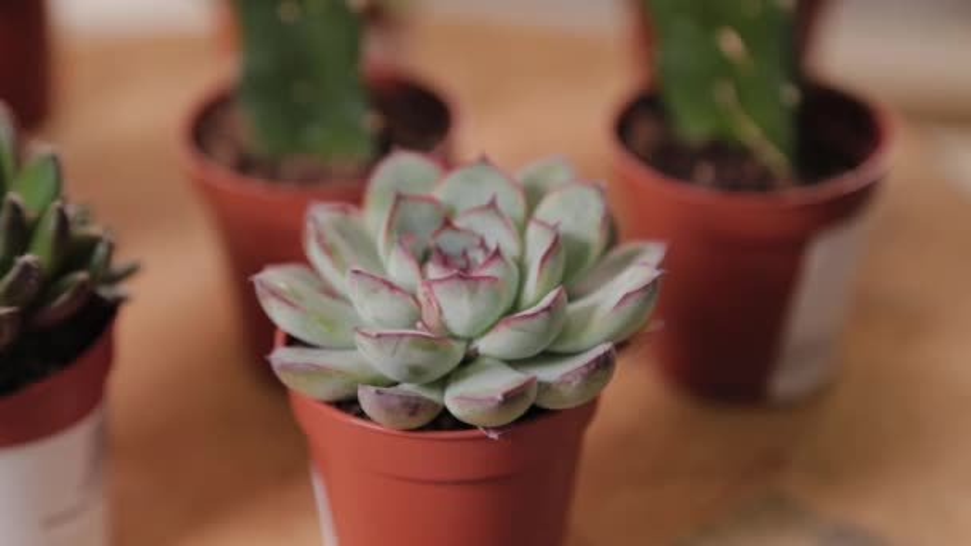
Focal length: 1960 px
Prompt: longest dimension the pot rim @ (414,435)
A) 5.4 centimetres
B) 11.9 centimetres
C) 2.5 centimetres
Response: A

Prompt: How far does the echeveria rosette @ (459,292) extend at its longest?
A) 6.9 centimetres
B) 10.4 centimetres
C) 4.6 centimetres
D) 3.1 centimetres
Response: A

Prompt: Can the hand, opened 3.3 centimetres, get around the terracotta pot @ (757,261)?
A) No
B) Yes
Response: A

